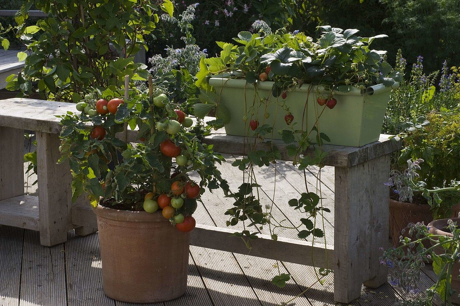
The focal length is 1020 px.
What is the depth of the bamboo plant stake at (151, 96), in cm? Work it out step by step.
Edge pixels: (150, 76), (153, 133)
True size: about 19.2 cm
Apparent size = sqrt((153 - 150)^2 + (133 - 76)^2) = 57 px
Depth = focal length * true size / apparent size = 1020 * 19.2 / 57 = 343.6 cm
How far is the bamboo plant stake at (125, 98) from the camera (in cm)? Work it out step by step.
Edge pixels: (126, 75), (124, 142)
True size: about 23.9 cm
Apparent size = sqrt((126 - 124)^2 + (142 - 75)^2) = 67 px
Depth = focal length * true size / apparent size = 1020 * 23.9 / 67 = 363.9 cm
